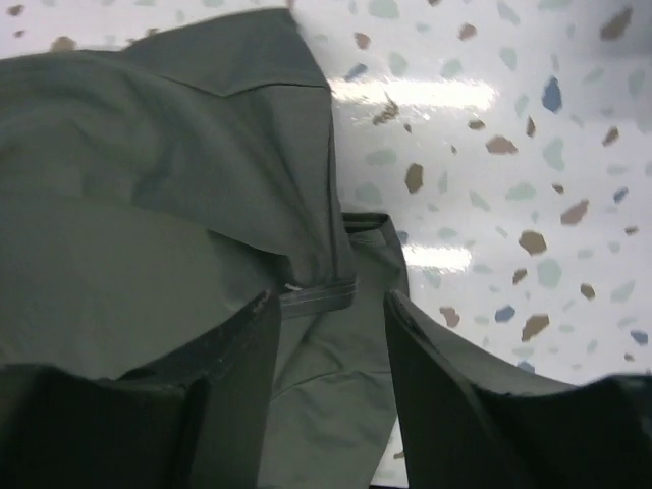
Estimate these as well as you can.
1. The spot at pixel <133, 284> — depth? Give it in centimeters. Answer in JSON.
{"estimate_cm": 31.0}
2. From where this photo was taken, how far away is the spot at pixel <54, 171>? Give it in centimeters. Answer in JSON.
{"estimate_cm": 28.8}
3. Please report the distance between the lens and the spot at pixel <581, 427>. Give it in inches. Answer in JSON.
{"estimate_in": 1.2}
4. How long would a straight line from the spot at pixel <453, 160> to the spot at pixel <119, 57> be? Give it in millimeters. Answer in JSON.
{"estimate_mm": 236}
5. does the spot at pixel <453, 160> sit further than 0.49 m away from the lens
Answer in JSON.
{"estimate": false}
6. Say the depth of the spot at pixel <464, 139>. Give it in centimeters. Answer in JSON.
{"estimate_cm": 27.2}
